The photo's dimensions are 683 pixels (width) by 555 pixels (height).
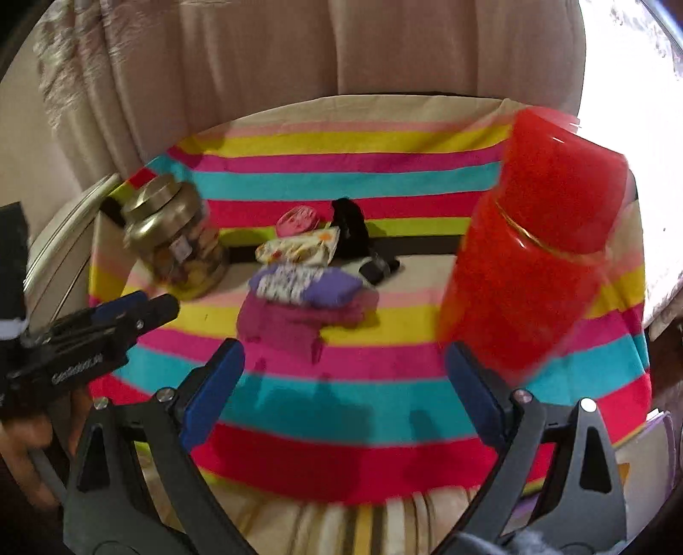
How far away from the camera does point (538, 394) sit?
0.611ft

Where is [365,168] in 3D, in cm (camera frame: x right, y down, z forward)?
(3.9, -18.7, 47.1)

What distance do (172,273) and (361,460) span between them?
0.328 m

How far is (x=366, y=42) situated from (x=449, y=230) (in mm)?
353

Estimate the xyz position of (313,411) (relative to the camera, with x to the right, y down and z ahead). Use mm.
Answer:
(-30, 138, 224)

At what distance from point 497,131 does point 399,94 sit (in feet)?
0.667

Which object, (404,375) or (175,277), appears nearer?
(404,375)

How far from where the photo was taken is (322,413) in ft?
0.727

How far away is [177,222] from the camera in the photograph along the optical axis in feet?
0.939

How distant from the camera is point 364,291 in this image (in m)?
0.312

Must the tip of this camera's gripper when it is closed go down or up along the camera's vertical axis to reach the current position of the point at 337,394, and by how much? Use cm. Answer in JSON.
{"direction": "down", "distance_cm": 8.5}

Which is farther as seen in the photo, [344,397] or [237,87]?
[237,87]

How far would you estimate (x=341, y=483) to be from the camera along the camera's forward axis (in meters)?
0.173

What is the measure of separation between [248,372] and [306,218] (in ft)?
0.799

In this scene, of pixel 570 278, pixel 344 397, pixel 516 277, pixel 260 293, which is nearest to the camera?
pixel 570 278

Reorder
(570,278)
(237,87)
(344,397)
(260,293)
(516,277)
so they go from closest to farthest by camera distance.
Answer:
(570,278), (516,277), (344,397), (260,293), (237,87)

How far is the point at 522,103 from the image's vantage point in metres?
0.351

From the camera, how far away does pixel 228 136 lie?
1.583ft

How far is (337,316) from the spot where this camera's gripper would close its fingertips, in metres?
0.143

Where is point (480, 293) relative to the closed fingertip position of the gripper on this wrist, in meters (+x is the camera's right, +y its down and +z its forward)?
(0.088, -0.020, 0.027)

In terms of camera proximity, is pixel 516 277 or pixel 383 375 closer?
pixel 516 277

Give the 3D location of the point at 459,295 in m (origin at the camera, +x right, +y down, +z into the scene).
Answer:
(0.086, 0.020, 0.182)

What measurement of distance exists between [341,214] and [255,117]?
31.8 centimetres

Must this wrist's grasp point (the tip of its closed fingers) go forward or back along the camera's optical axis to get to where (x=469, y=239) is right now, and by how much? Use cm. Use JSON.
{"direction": "forward", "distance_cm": 3.7}

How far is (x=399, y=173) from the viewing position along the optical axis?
0.462 metres

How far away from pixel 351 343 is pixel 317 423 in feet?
0.299

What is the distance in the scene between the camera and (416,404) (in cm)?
21.3
